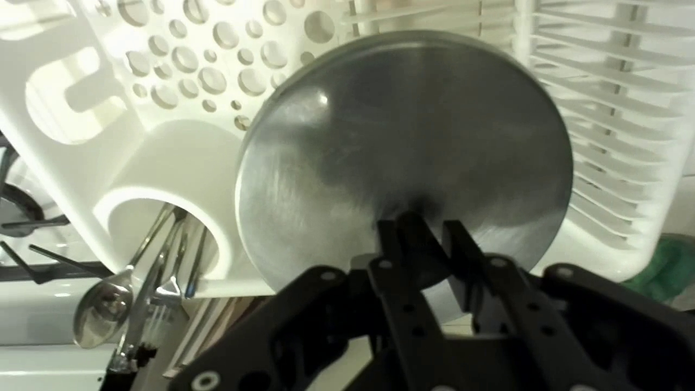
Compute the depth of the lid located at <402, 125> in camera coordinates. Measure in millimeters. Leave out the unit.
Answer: 149
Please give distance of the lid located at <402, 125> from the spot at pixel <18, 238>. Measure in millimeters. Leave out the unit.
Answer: 624
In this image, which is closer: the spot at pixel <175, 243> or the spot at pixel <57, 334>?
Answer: spot at pixel <175, 243>
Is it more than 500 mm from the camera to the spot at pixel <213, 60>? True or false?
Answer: False
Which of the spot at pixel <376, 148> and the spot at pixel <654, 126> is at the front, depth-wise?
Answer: spot at pixel <376, 148>
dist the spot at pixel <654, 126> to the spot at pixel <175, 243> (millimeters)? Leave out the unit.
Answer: 390
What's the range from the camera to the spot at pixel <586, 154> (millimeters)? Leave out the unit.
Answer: 290
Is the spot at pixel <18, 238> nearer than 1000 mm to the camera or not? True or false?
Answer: True
